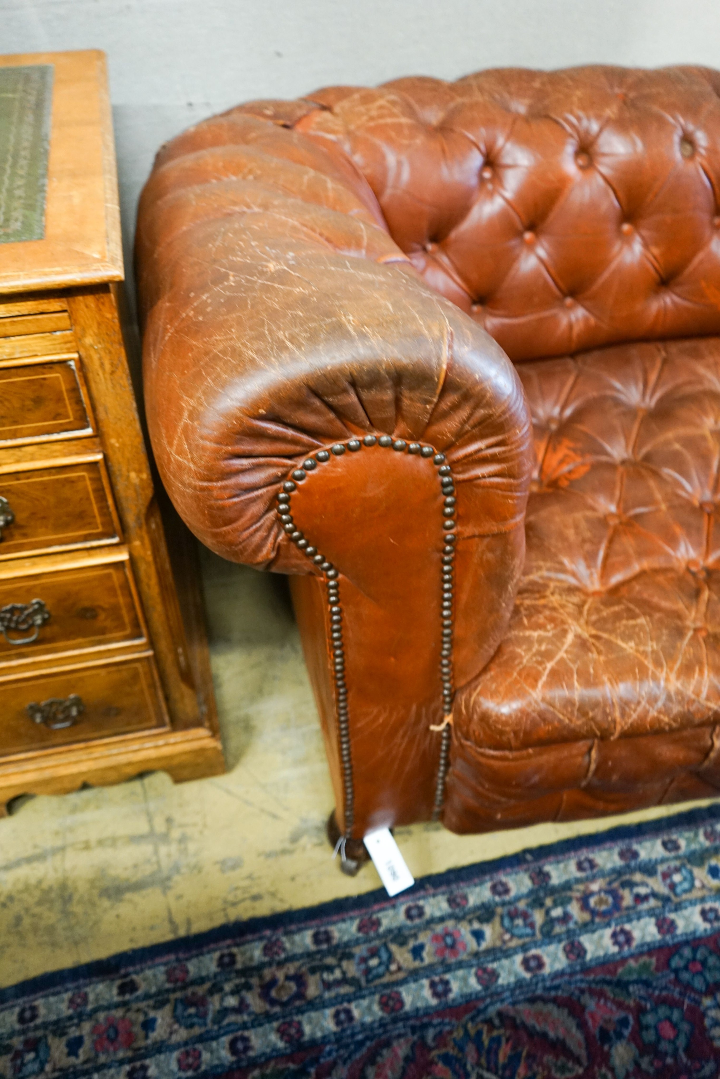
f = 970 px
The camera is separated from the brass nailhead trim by 36 in.
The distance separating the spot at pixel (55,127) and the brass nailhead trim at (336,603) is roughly 24 in.
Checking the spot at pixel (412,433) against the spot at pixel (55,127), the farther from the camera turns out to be the spot at pixel (55,127).
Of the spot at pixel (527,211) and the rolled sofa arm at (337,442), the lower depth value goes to the rolled sofa arm at (337,442).
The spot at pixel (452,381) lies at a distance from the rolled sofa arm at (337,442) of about 4 in.
